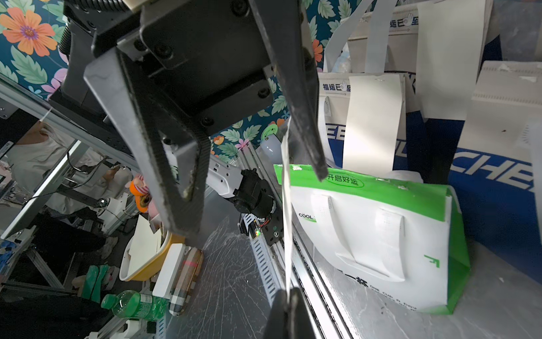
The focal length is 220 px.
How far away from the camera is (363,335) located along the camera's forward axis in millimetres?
364

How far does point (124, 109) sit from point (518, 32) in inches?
28.79

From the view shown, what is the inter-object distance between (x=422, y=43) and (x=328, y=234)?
0.868 feet

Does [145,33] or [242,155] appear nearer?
[145,33]

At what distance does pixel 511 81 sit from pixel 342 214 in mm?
192

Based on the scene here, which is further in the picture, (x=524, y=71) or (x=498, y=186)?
(x=498, y=186)

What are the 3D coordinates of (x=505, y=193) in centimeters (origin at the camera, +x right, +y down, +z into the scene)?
(25.8, 2.5, 23.1)

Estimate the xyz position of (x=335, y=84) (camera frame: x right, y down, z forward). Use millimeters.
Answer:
(95, -114, 321)

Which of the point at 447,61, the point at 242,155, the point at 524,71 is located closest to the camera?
the point at 524,71

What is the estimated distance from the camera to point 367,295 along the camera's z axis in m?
0.388

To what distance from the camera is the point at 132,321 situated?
2.372 feet

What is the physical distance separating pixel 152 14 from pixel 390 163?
0.276 meters

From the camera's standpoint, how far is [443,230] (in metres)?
0.184

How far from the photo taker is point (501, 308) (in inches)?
11.14

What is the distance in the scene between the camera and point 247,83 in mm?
137

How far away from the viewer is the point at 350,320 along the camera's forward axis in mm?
385

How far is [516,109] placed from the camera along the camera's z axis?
191 millimetres

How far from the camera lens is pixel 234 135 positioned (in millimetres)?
821

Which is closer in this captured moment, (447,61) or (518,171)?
(518,171)

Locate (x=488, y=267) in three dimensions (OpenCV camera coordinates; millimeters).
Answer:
(320, 134, 310)

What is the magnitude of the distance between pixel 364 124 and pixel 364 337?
1.070ft

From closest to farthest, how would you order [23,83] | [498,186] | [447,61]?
[498,186], [447,61], [23,83]

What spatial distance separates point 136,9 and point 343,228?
0.884 feet
